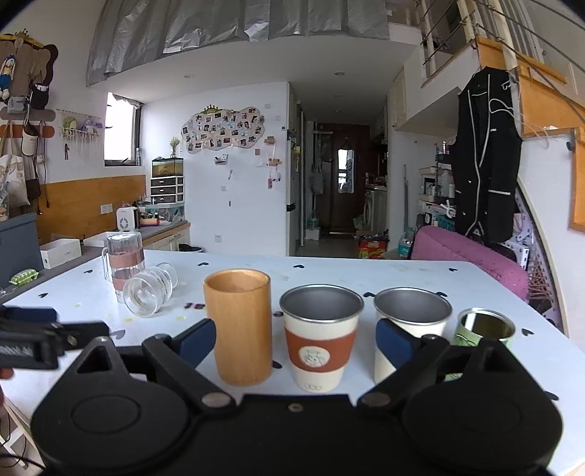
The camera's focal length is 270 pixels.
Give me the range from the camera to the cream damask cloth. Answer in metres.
no cream damask cloth visible
How far off is the spot at pixel (x=339, y=291) from the spot at pixel (x=72, y=228) (metres)?
2.342
Range to the spot at pixel (x=246, y=225) (metres)?
2.633
Which is at less depth: the wooden cup or the spot at pixel (x=477, y=390)?
spot at pixel (x=477, y=390)
How far is the green tin from where the picture was taken (metres)?
0.262
Find a brown-sleeved cup. Give the pixel, then the depth in metres.
(x=320, y=341), 0.234 metres
